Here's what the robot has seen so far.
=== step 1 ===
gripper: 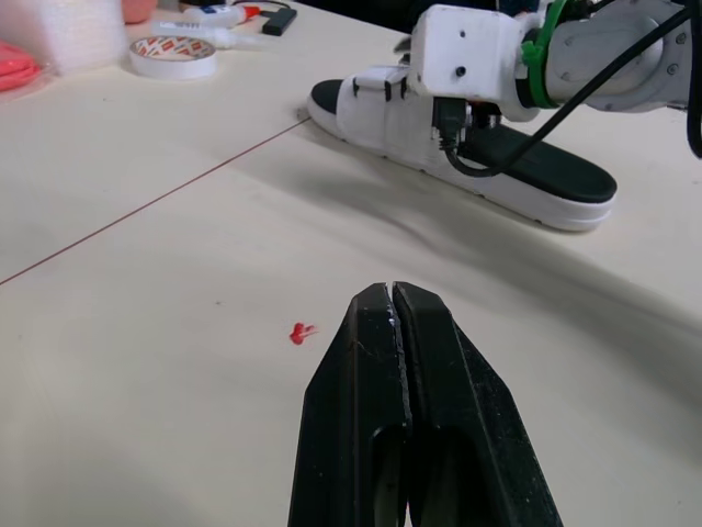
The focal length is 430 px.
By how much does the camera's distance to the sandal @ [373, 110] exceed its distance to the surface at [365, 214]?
About 4.9 cm

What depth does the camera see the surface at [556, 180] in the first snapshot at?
About 30.1 cm

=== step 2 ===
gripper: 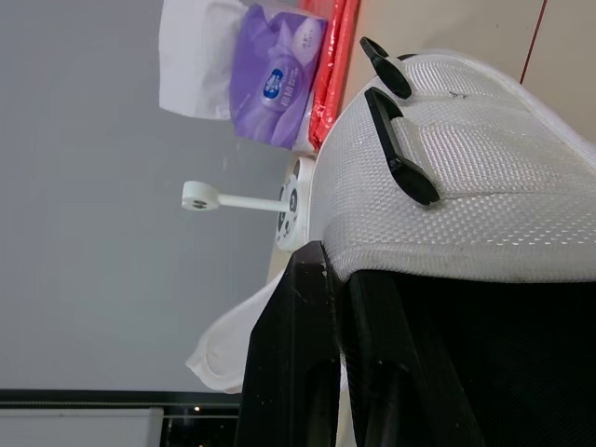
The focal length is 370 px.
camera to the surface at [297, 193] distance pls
About 39.8 cm

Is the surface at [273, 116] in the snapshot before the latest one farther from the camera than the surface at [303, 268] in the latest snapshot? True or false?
True

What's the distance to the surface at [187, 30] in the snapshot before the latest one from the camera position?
About 47.4 cm

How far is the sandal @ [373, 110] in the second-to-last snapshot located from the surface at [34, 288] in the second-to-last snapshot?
About 24.4 cm

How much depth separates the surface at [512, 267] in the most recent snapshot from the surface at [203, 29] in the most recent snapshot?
About 30.1 cm

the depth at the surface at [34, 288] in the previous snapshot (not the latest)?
About 20.0 cm

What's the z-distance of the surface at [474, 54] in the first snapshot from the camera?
About 24.8 cm

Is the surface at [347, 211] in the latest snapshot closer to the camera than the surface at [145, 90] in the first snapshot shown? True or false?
True

